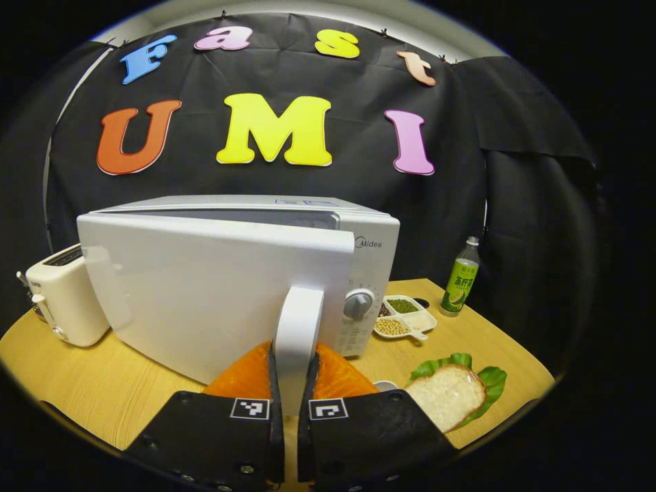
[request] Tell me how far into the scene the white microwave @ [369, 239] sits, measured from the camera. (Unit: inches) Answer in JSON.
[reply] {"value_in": 8.5}
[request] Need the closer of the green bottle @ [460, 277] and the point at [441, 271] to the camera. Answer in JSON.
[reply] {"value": "green bottle @ [460, 277]"}
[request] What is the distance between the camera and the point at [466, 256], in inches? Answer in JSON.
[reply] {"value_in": 15.1}
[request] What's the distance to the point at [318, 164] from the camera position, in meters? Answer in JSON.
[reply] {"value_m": 0.626}
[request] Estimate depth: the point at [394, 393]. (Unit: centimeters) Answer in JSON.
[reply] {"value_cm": 6.9}
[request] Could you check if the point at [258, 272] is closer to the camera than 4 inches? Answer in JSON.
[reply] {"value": false}
